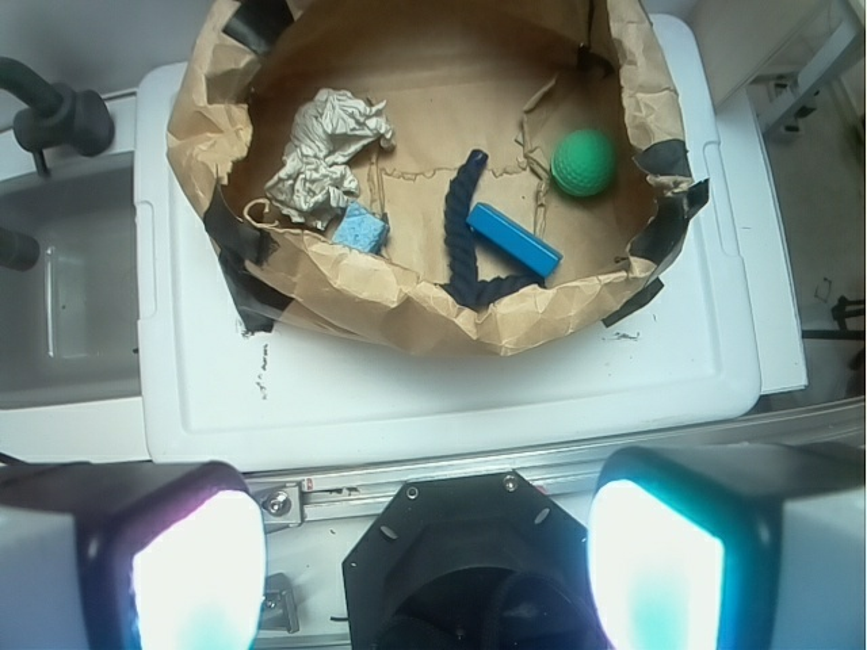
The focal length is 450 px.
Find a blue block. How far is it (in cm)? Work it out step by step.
Location: (485, 220)
Endpoints: (472, 210), (554, 268)
Apparent span = sqrt((554 - 472)^2 + (268 - 210)^2) = 100 px
Actual span ≈ 6.3 cm
Depth = focal length * actual span / apparent span = 450 * 6.3 / 100 = 28.4 cm
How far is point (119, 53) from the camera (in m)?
0.309
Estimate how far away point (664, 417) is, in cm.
28.7
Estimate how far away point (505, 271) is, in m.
0.297
